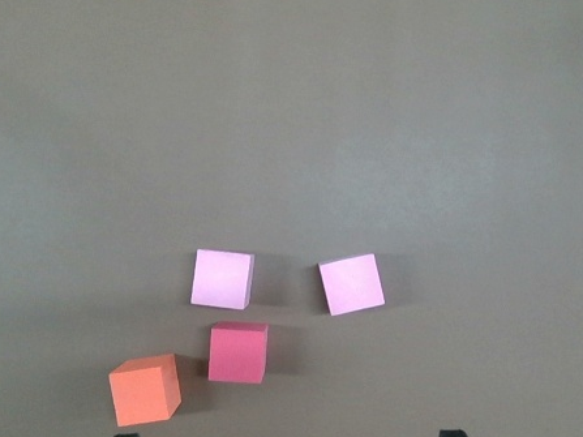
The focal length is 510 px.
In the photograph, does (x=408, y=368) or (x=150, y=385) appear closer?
(x=150, y=385)

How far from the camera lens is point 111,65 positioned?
0.64 m

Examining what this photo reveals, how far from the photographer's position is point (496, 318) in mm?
611

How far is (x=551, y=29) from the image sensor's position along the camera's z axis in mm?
619

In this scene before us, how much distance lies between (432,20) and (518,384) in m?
0.47

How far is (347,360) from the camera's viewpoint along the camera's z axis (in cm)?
61.9

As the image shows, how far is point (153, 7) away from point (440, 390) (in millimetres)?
593

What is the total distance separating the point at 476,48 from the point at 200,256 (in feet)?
1.37

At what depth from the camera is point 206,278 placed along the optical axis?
570 millimetres

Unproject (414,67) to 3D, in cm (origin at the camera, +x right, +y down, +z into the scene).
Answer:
(15.1, -18.6, 62.6)

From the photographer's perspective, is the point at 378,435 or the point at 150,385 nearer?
the point at 150,385

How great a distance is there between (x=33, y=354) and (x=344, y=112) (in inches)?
19.30

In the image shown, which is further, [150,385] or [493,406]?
[493,406]

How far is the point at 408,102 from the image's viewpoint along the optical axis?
0.62m

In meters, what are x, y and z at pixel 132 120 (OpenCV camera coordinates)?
(-0.194, -0.119, 0.641)

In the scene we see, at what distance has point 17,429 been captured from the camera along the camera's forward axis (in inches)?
25.01

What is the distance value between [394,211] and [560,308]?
0.24 m

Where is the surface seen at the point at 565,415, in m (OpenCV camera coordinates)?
(0.349, 0.251, 0.602)

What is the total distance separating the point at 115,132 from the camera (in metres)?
0.64

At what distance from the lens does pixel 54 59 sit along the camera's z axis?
648 millimetres

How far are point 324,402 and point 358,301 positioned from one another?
0.15 meters
